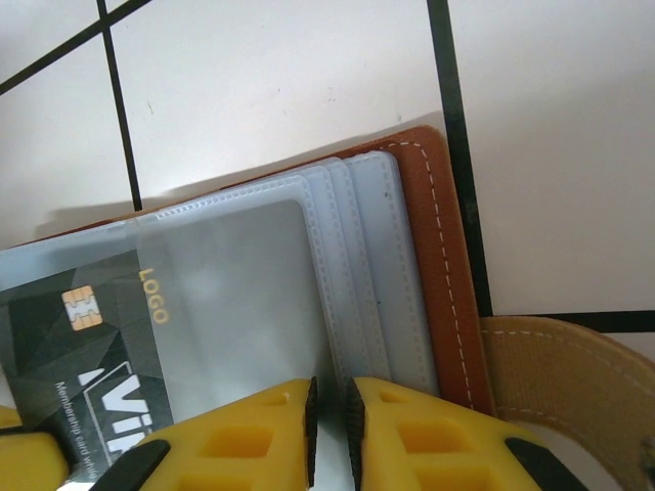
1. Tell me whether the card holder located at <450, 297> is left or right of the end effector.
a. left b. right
b.
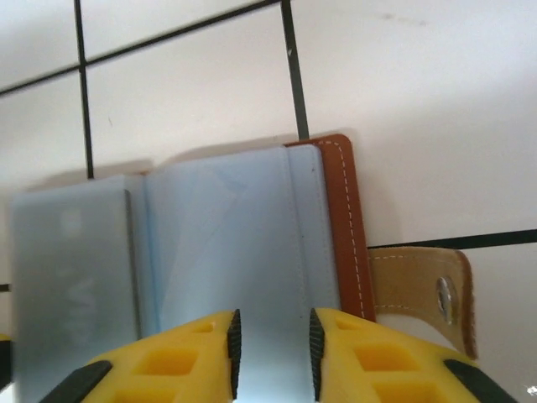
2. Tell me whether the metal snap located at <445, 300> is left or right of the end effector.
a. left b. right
b.
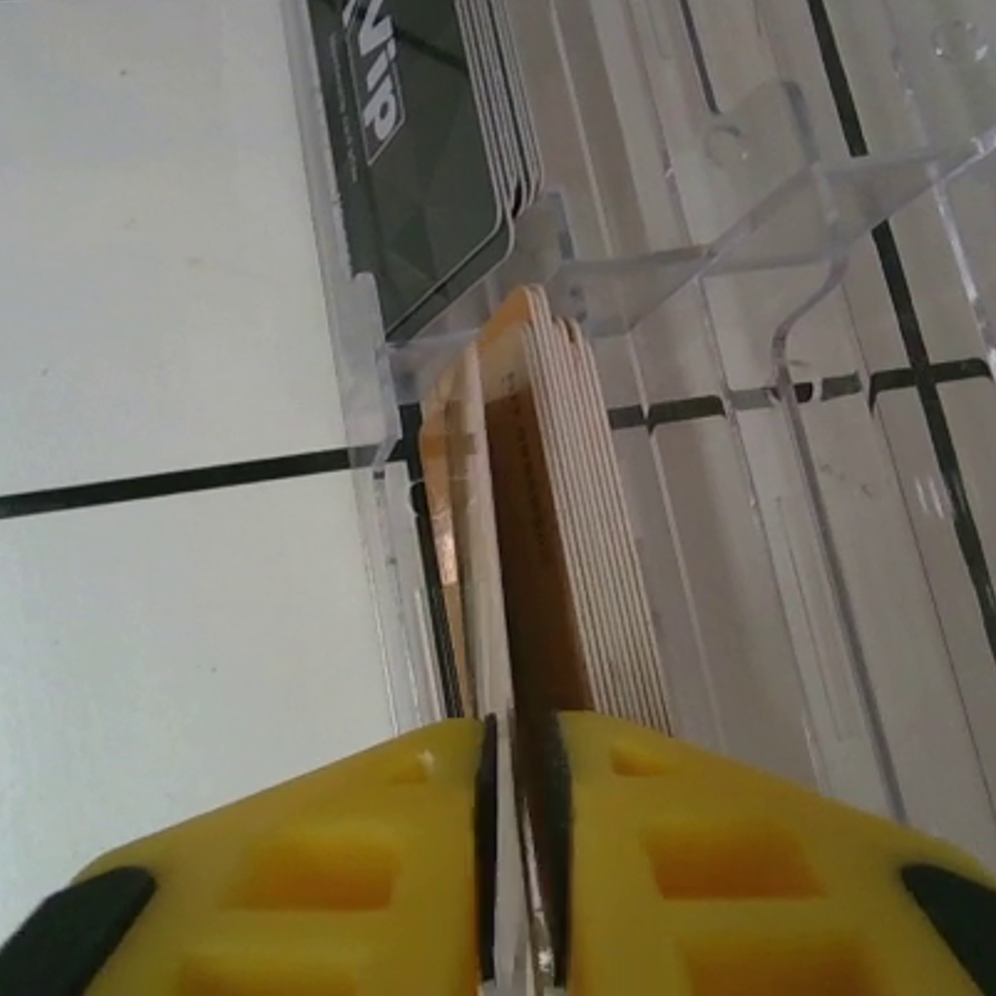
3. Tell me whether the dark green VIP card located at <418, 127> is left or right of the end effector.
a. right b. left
b.
